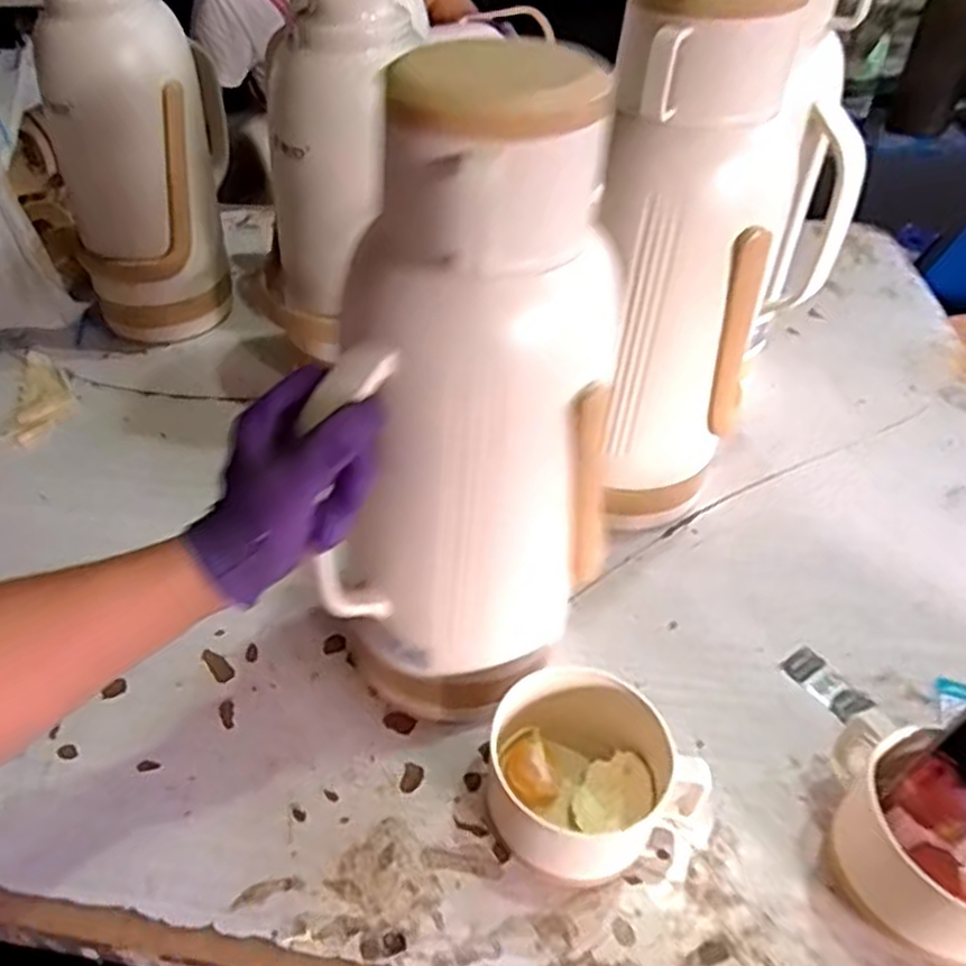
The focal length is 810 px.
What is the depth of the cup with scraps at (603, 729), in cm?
50.6
